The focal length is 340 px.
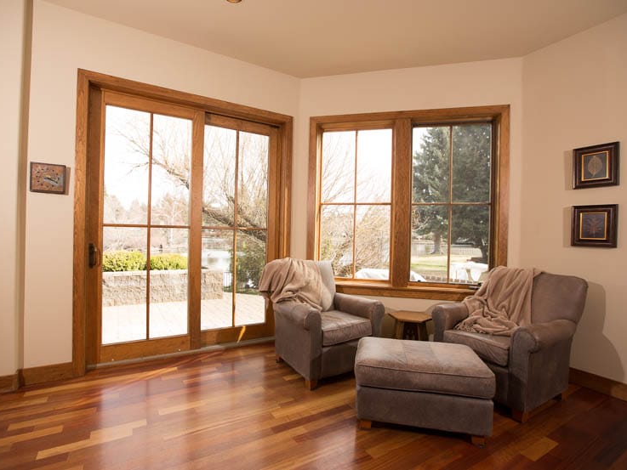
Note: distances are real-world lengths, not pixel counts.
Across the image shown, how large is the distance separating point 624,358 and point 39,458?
3908 millimetres

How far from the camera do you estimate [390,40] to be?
9.96ft

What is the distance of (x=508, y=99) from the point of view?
3.32 meters

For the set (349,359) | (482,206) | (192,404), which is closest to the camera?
(192,404)

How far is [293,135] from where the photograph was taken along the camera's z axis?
383cm

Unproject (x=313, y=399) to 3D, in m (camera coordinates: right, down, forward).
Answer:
(0.00, 1.20, 2.46)

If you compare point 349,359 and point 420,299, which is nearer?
point 349,359

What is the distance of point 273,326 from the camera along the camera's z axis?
3.82 metres

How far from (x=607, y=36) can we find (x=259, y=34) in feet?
9.44

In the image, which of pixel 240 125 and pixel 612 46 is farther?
pixel 240 125

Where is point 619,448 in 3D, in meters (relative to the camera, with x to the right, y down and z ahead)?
(1.78, 1.24, 1.93)

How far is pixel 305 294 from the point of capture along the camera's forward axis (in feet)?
9.99

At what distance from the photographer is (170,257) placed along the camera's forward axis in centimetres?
325

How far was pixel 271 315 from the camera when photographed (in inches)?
150

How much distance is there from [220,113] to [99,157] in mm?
1207

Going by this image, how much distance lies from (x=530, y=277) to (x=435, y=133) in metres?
1.73

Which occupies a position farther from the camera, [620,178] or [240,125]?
[240,125]

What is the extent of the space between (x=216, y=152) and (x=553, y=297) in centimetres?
331

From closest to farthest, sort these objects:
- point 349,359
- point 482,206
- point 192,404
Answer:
1. point 192,404
2. point 349,359
3. point 482,206

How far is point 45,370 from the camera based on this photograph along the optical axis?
2.65 meters

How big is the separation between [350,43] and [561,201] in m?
2.39

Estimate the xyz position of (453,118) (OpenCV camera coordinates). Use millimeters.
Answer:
(1460, -1218, 3496)

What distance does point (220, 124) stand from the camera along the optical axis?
3.50m
